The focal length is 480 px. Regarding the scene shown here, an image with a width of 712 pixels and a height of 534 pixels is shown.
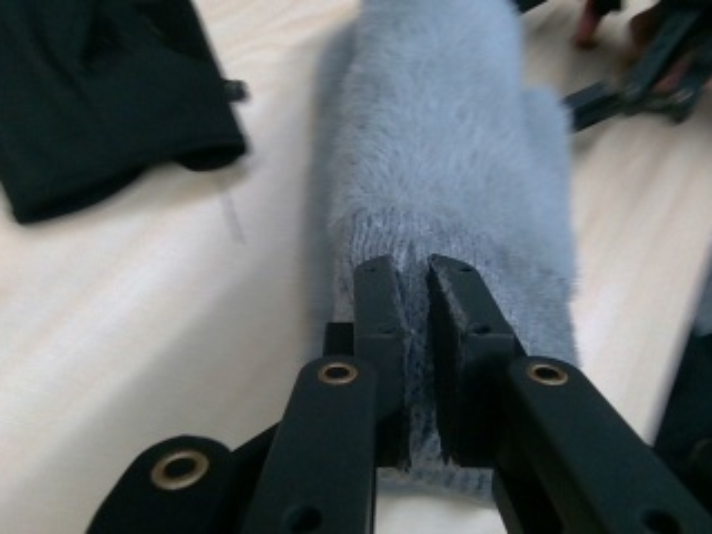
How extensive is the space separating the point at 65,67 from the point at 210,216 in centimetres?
7.9

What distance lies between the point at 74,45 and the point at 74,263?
0.091 m

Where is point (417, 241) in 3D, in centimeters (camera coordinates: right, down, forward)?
(1.9, -0.8, 14.6)

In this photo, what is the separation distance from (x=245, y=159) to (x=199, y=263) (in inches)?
2.12

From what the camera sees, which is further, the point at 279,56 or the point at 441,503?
the point at 279,56

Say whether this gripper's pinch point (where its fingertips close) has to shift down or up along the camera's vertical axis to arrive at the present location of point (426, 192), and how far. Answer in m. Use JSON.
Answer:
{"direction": "up", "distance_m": 0.033}

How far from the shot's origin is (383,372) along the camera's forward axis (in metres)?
0.080

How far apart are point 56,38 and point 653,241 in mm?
298

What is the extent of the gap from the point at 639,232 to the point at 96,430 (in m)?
0.268

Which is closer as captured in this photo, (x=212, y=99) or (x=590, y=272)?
(x=212, y=99)

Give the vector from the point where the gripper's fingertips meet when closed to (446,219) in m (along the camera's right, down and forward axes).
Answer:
(0.017, -0.023, 0.044)

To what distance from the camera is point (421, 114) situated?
18.0cm

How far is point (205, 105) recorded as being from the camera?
199 millimetres

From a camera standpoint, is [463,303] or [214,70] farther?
[214,70]

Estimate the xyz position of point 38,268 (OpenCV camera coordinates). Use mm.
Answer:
(-113, 0, 175)

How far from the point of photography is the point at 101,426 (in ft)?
0.526

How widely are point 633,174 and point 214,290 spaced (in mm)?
240

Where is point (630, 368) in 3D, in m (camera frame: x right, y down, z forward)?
(0.129, 0.047, 0.221)

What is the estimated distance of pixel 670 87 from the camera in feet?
0.735

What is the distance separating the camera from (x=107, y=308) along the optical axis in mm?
175

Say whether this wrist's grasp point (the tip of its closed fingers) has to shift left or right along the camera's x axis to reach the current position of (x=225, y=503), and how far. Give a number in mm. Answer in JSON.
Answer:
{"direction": "left", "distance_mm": 27}

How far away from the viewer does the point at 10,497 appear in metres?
0.148

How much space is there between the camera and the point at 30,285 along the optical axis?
172 mm

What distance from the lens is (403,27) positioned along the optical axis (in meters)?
0.204

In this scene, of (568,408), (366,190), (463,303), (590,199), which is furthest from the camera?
(590,199)

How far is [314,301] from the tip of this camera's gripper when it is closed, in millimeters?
88

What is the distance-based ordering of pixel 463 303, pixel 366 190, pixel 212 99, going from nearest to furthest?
pixel 463 303, pixel 366 190, pixel 212 99
